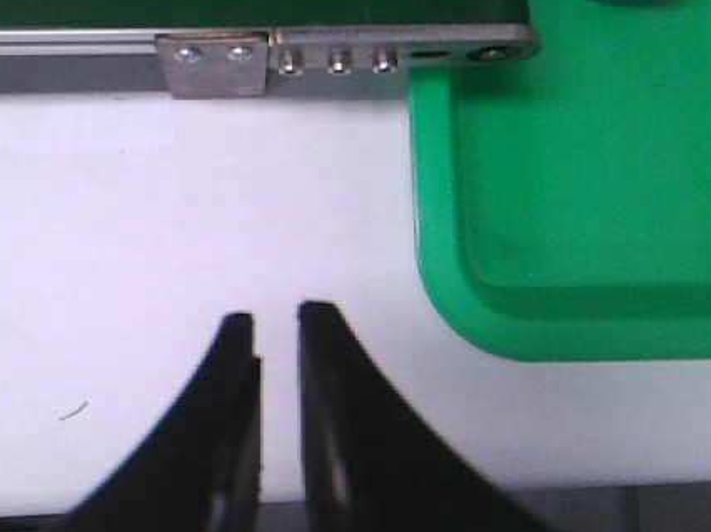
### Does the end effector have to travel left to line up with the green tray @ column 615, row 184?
No.

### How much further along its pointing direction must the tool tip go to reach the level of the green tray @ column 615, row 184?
184 mm ahead.

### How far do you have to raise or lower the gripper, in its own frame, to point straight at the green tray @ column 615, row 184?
Move the gripper 49 mm down.

